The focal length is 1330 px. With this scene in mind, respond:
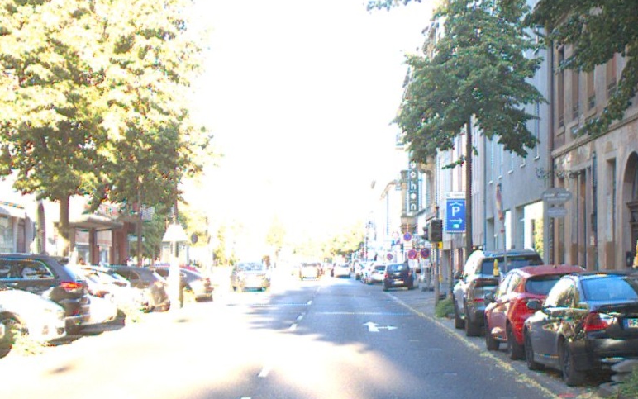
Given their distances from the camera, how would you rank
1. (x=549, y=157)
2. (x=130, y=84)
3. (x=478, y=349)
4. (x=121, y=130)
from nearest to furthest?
(x=478, y=349)
(x=130, y=84)
(x=121, y=130)
(x=549, y=157)

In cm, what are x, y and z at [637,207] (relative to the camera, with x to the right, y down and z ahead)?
(760, 19, 3154)

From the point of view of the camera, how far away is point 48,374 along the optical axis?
19712 mm

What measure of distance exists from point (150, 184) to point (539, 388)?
35.0 m

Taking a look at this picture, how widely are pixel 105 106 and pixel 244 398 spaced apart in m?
18.5

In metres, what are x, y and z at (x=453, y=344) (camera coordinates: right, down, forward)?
(2.63, 2.71, 25.98)

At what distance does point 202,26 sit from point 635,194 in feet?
36.8

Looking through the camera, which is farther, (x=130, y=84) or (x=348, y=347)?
(x=130, y=84)

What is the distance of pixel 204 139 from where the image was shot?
60.0 meters

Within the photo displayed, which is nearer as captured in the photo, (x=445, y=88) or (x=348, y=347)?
(x=348, y=347)

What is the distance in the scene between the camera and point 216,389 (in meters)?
16.6

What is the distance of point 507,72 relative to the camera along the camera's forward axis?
127ft

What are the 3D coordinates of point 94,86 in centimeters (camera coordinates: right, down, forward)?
(-629, -302, 3801)

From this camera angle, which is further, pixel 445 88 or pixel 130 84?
pixel 445 88

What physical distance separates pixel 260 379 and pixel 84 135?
21634 mm

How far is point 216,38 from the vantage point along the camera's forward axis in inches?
1299

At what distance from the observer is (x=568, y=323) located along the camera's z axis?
1662cm

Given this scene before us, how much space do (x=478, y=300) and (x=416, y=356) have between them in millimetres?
5785

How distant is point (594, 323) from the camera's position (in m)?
16.5

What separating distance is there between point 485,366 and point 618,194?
13386 millimetres

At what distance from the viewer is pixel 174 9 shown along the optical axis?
114 ft

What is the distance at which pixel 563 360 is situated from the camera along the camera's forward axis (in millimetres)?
17557

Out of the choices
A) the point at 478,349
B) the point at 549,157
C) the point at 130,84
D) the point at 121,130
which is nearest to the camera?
the point at 478,349
